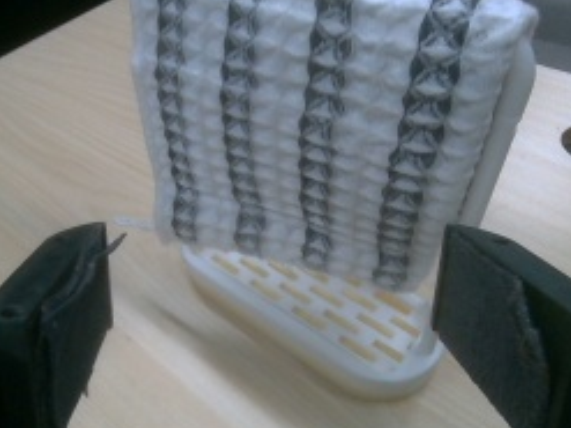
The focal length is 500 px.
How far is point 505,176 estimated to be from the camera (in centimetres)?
37.6

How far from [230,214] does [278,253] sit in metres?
0.03

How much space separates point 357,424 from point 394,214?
122 mm

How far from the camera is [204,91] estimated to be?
7.76 inches

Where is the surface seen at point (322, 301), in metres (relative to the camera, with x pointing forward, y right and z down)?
(0.293, 0.020, 0.050)

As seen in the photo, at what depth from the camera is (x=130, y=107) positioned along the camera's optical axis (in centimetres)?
45.1

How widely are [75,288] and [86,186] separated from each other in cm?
33.3

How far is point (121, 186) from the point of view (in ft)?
1.25

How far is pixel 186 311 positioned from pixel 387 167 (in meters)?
0.17

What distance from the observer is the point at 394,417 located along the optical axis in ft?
0.85

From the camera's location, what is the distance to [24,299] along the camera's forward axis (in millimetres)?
66

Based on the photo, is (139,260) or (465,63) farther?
(139,260)

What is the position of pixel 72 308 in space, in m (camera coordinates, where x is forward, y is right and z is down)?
(0.072, -0.032, 0.014)

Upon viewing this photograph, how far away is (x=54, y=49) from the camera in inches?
20.93

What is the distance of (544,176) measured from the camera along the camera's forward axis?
375 mm

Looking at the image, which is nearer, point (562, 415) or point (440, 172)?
point (562, 415)

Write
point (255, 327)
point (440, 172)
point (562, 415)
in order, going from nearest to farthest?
1. point (562, 415)
2. point (440, 172)
3. point (255, 327)

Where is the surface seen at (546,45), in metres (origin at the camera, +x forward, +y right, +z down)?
(1.587, 0.765, -0.500)

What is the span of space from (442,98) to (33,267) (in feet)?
0.40

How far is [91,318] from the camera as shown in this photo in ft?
0.26

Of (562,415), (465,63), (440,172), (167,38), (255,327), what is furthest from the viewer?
(255,327)

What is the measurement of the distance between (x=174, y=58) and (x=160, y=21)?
0.01 meters

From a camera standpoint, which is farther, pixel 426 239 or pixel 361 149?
pixel 426 239
